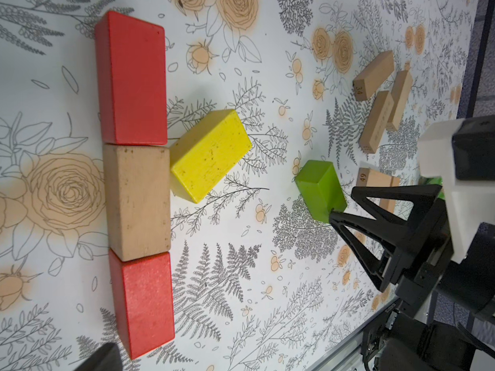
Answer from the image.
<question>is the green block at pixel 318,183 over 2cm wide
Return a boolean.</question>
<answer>True</answer>
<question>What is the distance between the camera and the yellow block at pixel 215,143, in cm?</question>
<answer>17.3cm</answer>
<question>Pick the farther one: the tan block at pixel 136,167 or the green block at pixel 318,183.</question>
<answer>The green block</answer>
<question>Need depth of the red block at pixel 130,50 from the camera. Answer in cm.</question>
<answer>13.3cm</answer>
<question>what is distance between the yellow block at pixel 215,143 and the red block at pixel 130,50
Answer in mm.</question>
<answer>66mm</answer>
